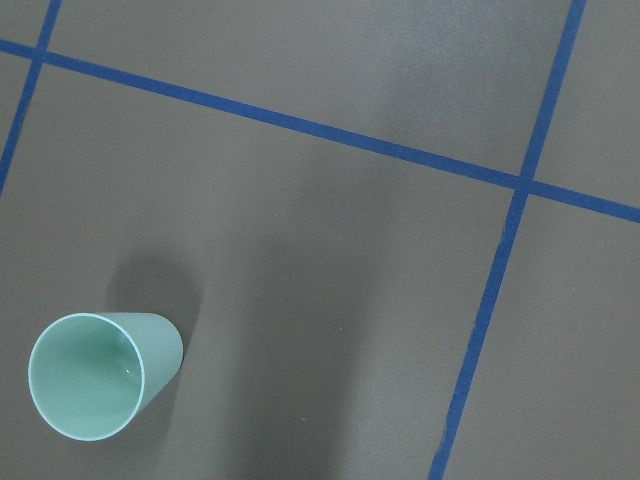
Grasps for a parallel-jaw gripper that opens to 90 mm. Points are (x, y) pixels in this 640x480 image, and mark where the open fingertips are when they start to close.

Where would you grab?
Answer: [[87, 303], [134, 429]]

